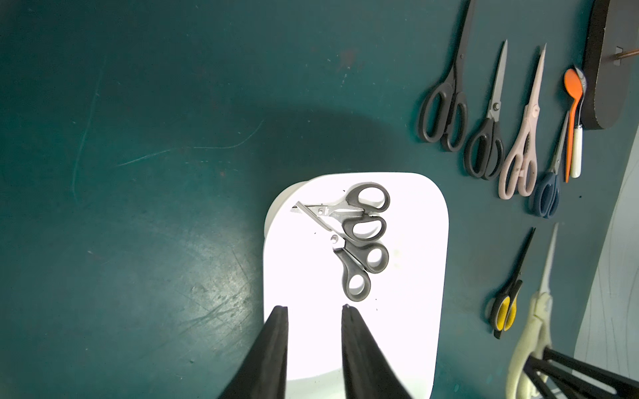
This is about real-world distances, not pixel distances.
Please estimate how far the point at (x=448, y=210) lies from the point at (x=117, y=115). Around 34 cm
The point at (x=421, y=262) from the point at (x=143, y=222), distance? Around 24 cm
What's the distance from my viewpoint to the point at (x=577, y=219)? Around 44 cm
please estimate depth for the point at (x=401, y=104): Around 24 cm
